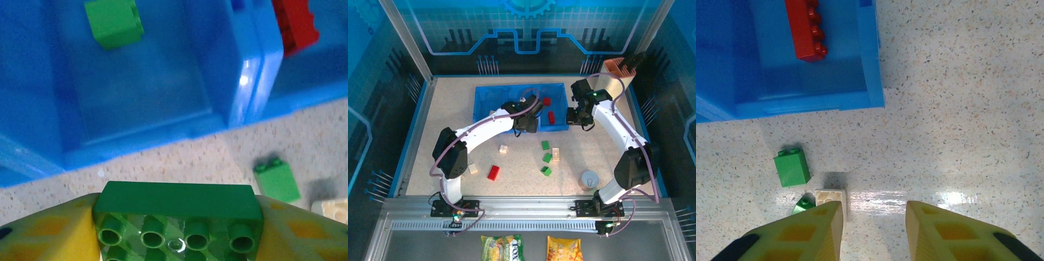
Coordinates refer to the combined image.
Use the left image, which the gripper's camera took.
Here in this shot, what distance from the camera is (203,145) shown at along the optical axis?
21.7cm

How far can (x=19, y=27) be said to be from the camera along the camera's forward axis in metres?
0.153

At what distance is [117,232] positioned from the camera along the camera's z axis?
77 mm

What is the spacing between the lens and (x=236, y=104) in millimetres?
135

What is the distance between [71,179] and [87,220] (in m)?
0.160

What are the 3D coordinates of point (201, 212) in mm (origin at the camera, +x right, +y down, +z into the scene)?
(10, 30, 77)

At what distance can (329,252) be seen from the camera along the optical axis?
53mm

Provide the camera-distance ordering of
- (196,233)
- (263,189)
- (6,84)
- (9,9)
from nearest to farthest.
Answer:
(196,233), (6,84), (9,9), (263,189)

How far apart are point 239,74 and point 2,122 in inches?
5.16

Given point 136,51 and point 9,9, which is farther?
point 136,51

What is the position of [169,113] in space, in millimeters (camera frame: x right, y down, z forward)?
(-4, -17, 213)

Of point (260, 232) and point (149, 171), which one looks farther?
point (149, 171)

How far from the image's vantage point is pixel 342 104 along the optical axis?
0.216 meters

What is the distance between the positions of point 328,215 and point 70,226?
225 mm

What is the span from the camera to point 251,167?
0.217 m

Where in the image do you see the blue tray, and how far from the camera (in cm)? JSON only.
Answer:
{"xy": [255, 81], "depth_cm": 11.9}

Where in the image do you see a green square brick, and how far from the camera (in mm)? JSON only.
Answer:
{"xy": [113, 21], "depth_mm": 182}

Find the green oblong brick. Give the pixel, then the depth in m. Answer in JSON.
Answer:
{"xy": [176, 201], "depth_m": 0.082}

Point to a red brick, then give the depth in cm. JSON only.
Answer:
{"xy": [294, 25], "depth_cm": 18.1}

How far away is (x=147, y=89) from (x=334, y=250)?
18.7cm

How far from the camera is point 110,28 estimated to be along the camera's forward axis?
0.182 metres
